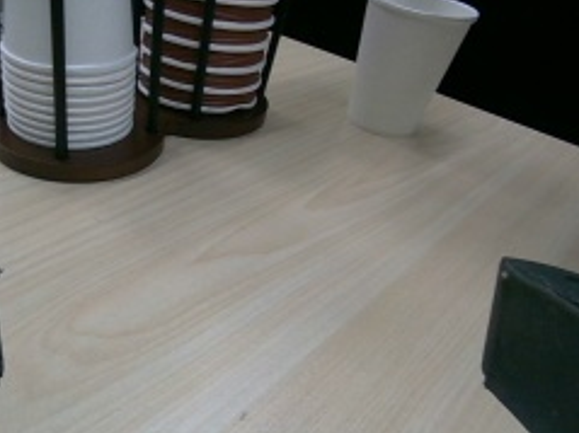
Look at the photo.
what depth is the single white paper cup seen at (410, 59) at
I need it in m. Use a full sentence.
From the lens, the single white paper cup seen at (410, 59) is about 0.378 m away.
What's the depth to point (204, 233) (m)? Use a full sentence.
From the viewpoint of this photo, point (204, 233) is 0.265 m away.
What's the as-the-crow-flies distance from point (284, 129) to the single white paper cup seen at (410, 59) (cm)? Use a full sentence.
distance from point (284, 129) to the single white paper cup seen at (410, 59) is roughly 9.6 cm
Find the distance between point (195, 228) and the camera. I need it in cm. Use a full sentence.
In camera coordinates, point (195, 228) has a depth of 26.7 cm.
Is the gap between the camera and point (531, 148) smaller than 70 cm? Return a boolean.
true
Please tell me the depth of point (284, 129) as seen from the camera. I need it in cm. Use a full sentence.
Point (284, 129) lies at roughly 39.2 cm from the camera.
